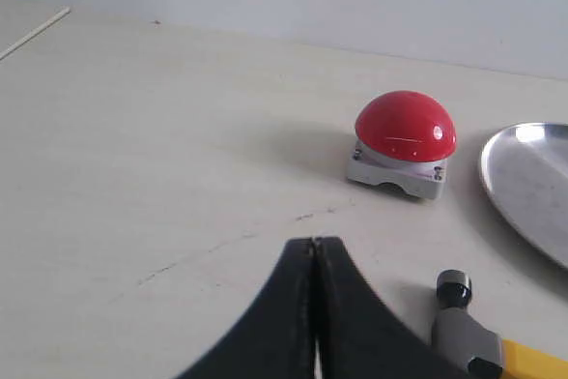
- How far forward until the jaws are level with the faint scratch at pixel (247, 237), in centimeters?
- Roughly 21.5 centimeters ahead of the tips.
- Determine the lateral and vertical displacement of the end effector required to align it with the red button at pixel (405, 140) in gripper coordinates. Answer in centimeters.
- The sideways and vertical offset from the gripper's axis to the red button at pixel (405, 140) is 8.2 centimeters to the right and 6.7 centimeters down.
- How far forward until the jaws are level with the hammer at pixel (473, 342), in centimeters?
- Roughly 12.1 centimeters ahead of the tips.
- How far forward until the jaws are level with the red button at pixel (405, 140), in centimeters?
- Roughly 28.2 centimeters ahead of the tips.
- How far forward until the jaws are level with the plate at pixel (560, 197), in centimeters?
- Roughly 30.8 centimeters ahead of the tips.
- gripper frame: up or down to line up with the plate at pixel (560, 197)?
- In the gripper frame, pointing straight at the plate at pixel (560, 197) requires the gripper to move down.
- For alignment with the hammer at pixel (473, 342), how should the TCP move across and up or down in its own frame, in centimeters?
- Aligning the claw with the hammer at pixel (473, 342) in the end effector's frame takes 9.5 centimeters to the right and 13.3 centimeters down.
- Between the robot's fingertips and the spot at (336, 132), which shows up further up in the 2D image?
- In the 2D image, the spot at (336, 132) appears further up.
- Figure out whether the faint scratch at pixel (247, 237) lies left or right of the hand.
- The answer is left.
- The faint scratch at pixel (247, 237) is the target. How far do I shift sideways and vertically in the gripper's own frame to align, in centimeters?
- Go 4.7 centimeters to the left and 12.1 centimeters down.
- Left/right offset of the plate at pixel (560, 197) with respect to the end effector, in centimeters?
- Looks like 23.8 centimeters to the right.
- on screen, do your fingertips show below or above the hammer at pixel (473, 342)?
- The fingertips appear above the hammer at pixel (473, 342) in the picture.
